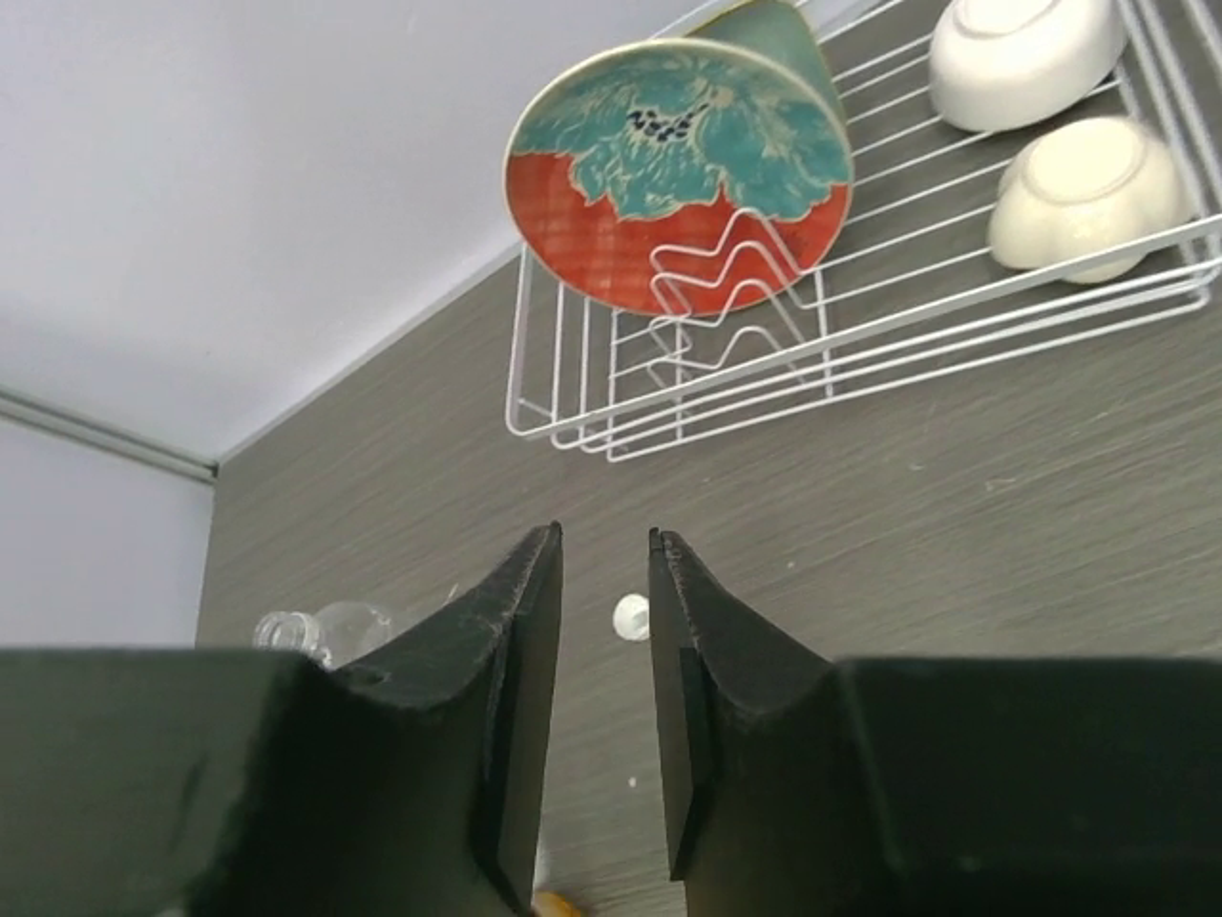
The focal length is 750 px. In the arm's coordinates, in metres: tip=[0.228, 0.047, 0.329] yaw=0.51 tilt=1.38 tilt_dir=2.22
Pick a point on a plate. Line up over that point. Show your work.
Plate: pixel (678, 172)
Going straight down, the gripper lands at: (979, 720)
Gap right in the picture: about -0.083 m
Gap up in the picture: about 0.320 m
Picture right, in the arm's axes = (cos(yaw), sin(yaw)) = (cos(0.51), sin(0.51)) = (0.873, 0.488)
Picture up, in the arm's axes = (-sin(yaw), cos(yaw)) = (-0.488, 0.873)
Move = gap right * picture right + gap up * picture up = -0.083 * (0.873, 0.488) + 0.320 * (-0.488, 0.873) = (-0.229, 0.239) m
Goal = tip + move = (0.228, 0.047) + (-0.229, 0.239) = (-0.001, 0.286) m
Length of the move = sqrt((-0.229)^2 + 0.239^2) = 0.331 m
Lined up before moving (within 0.02 m)? 0.331 >= 0.02, so no
